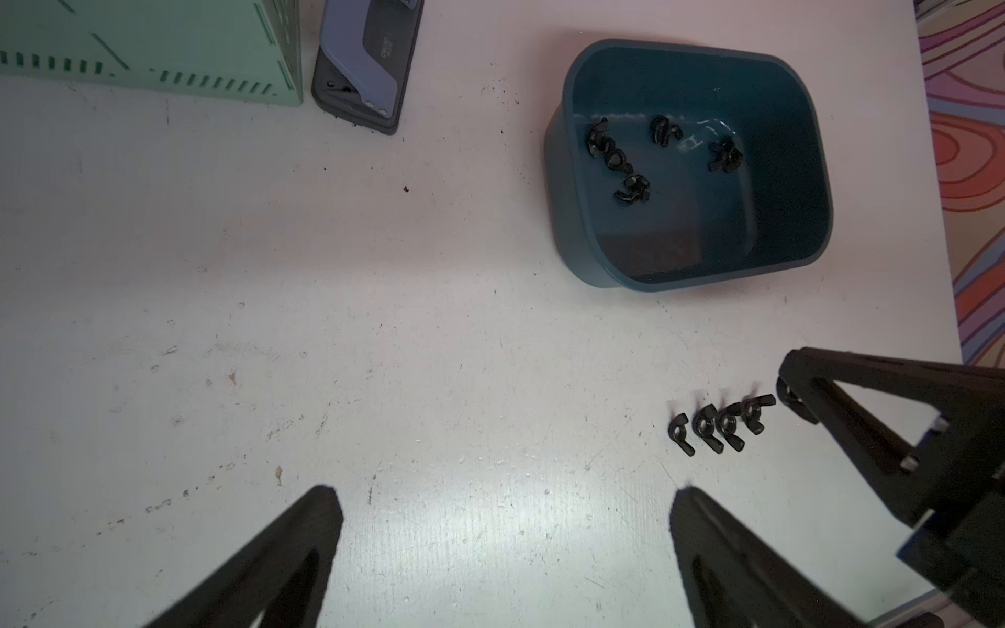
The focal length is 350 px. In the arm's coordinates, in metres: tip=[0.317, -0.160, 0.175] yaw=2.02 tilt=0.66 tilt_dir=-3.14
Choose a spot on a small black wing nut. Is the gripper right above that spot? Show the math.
Small black wing nut: pixel (787, 396)
Where the gripper would land: (430, 413)
Error right in the picture ≈ 0.219 m
Error up in the picture ≈ 0.012 m
Picture right, in the arm's axes = (cos(yaw), sin(yaw)) = (cos(2.02), sin(2.02)) = (-0.434, 0.901)
Picture up, in the arm's axes = (-sin(yaw), cos(yaw)) = (-0.901, -0.434)
Move = error right × picture right + error up × picture up = 0.219 × (-0.434, 0.901) + 0.012 × (-0.901, -0.434) = (-0.106, 0.192) m
Goal = tip + move = (0.317, -0.160) + (-0.106, 0.192) = (0.211, 0.032) m
Length of the move = √((-0.106)² + 0.192²) = 0.219 m
Lined up (within 0.02 m)? 0.219 ≥ 0.02, so no
